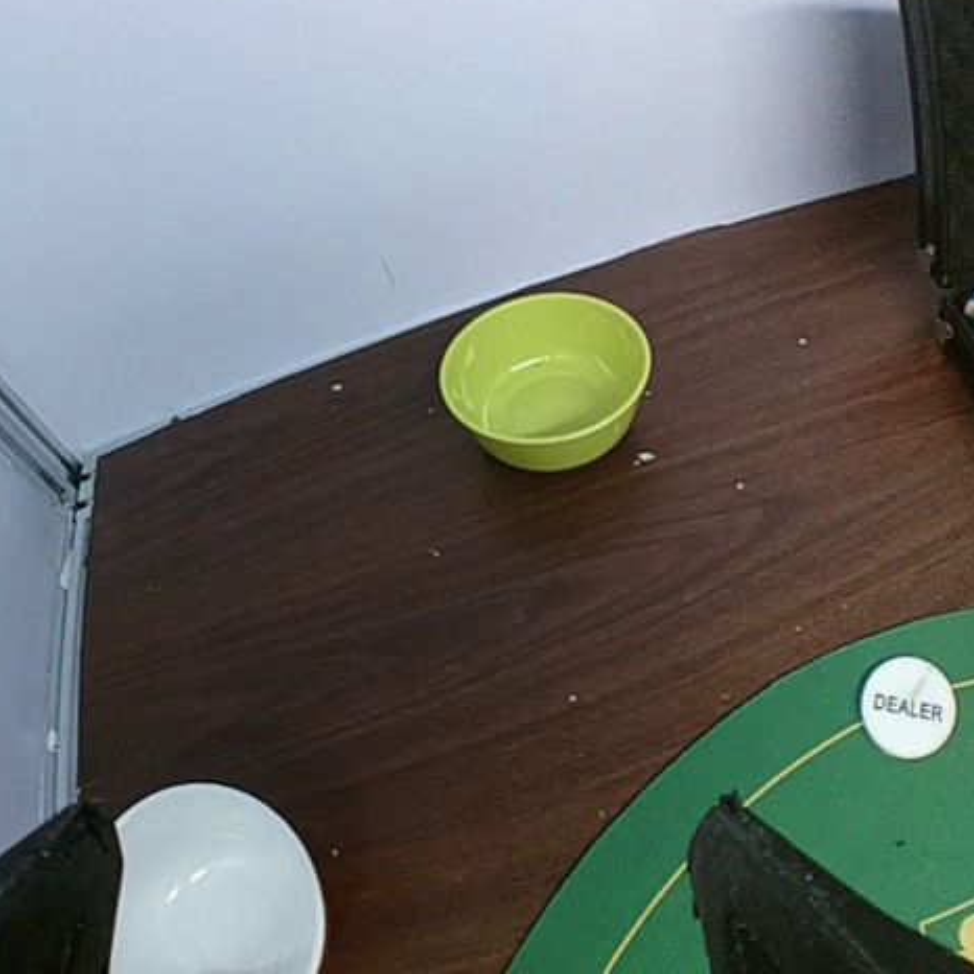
The approach-axis offset between the TCP and the white disc at column 910, row 707 is 12.2 cm.
Compared with the jaws, the white disc at column 910, row 707 is off to the right.
